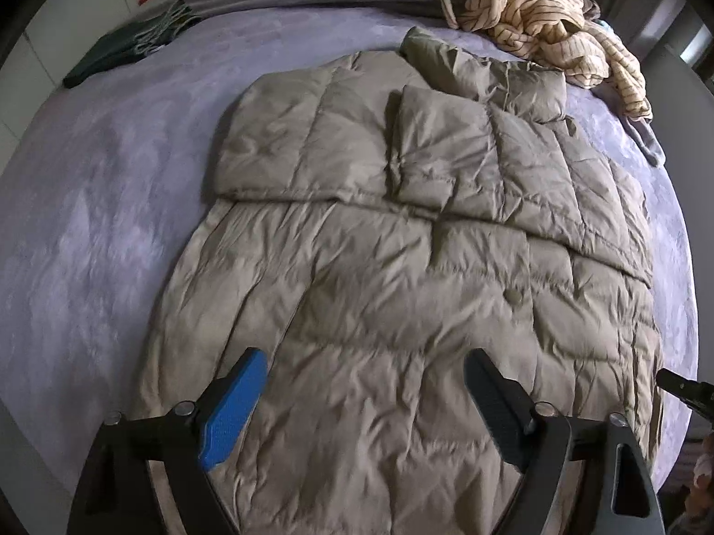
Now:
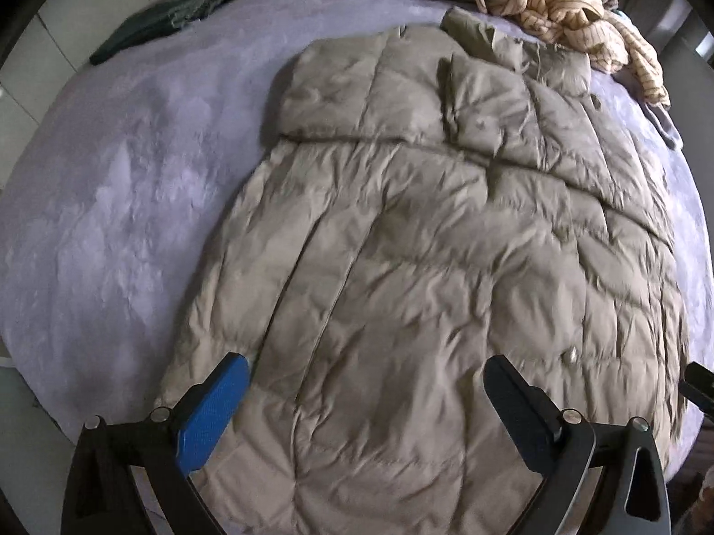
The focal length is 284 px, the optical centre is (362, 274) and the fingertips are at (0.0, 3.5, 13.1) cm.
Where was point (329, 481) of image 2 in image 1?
out of view
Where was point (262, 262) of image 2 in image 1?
[196, 340]
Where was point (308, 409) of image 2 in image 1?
[246, 476]
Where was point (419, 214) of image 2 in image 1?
[345, 293]
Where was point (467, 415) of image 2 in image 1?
[392, 492]
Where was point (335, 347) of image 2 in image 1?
[265, 426]
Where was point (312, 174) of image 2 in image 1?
[243, 243]
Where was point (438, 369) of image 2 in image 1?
[359, 455]
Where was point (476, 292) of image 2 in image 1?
[404, 377]
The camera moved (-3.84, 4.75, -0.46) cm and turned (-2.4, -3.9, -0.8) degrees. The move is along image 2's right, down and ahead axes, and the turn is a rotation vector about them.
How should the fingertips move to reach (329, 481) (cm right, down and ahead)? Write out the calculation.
Same point in image 1: out of view, so can't triangulate
Estimated depth ≈ 13.8 cm
Right of the camera ≈ -2.0 cm
Down from the camera ≈ 12.5 cm
From the fingertips = (right, down, depth) - fingertips = (-2.0, 12.5, 13.8) - (0.0, 3.5, 13.1) = (-2.0, 9.0, 0.7) cm
Between the fingers? no
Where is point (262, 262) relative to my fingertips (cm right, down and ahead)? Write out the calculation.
Same point in image 1: (196, 340)
Lens distortion: too large to triangulate
Estimated depth ≈ 19.2 cm
Right of the camera ≈ -7.1 cm
Down from the camera ≈ -0.8 cm
From the fingertips = (right, down, depth) - fingertips = (-7.1, -0.8, 19.2) - (0.0, 3.5, 13.1) = (-7.1, -4.3, 6.1) cm
Between the fingers? no
